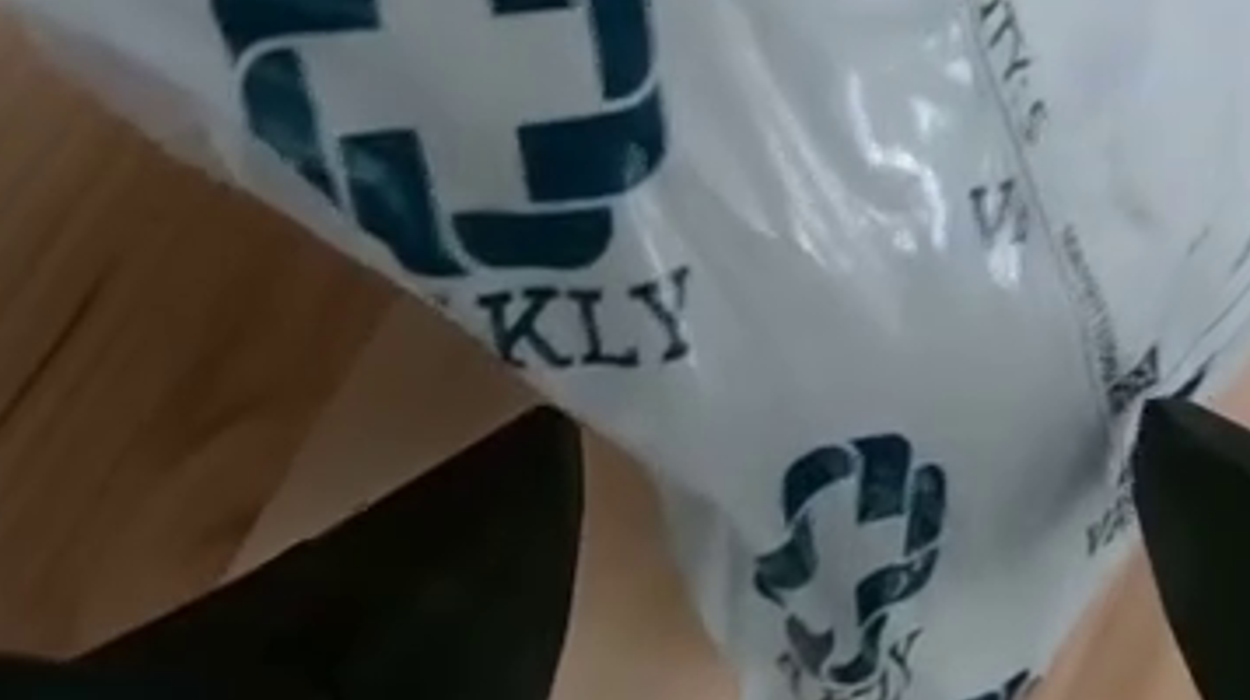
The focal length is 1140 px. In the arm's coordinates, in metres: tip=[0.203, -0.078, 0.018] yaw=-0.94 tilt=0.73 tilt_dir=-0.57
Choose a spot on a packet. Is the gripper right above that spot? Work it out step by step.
Packet: pixel (863, 663)
Spot straight below the gripper: (871, 453)
Gap right in the picture ≈ -0.015 m
Gap up in the picture ≈ -0.011 m
Picture right, in the arm's axes = (cos(yaw), sin(yaw)) = (cos(-0.94), sin(-0.94)) = (0.590, -0.808)
Picture up, in the arm's axes = (-sin(yaw), cos(yaw)) = (0.808, 0.590)
Move = gap right × picture right + gap up × picture up = -0.015 × (0.590, -0.808) + (-0.011) × (0.808, 0.590) = (-0.018, 0.006) m
Target = tip + move = (0.203, -0.078) + (-0.018, 0.006) = (0.185, -0.072) m
Distance to move = √((-0.018)² + 0.006²) = 0.019 m
Lined up (within 0.02 m)? 0.019 < 0.02, so yes
